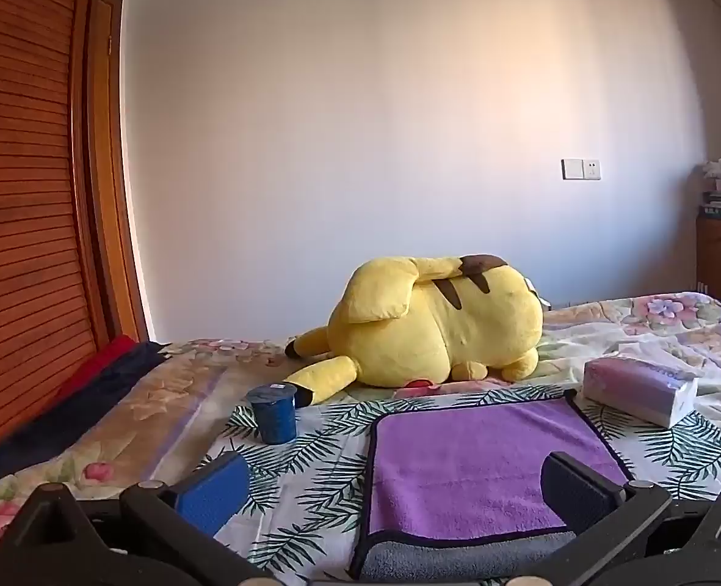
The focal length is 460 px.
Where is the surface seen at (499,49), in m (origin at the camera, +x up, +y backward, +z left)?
(1.003, -1.594, -0.532)

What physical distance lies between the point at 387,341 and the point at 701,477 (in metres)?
0.512

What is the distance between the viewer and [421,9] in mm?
1592

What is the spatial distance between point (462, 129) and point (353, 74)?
483mm

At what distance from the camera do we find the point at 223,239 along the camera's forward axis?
1.838m

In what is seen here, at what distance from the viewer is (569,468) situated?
4.15 inches

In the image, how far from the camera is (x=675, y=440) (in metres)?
0.436

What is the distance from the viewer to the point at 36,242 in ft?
2.276

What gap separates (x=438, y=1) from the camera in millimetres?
1578

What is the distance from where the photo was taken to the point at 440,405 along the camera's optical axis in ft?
2.071

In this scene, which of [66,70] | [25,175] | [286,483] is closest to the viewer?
[286,483]

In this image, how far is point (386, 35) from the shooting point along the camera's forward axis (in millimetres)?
1628

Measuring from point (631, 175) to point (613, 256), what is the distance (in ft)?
1.189

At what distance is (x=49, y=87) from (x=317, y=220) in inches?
47.03

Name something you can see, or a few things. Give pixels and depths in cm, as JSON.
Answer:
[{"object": "purple towel", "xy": [486, 465], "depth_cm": 45.5}, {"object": "tissue pack", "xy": [638, 388], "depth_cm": 50.4}, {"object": "blue cup", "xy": [271, 412], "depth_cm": 56.0}, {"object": "yellow plush toy", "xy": [436, 325], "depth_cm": 76.4}]

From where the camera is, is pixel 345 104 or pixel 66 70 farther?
pixel 345 104

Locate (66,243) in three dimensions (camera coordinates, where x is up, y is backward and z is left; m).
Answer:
(0.120, -0.788, 0.603)

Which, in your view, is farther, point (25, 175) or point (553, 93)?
point (553, 93)
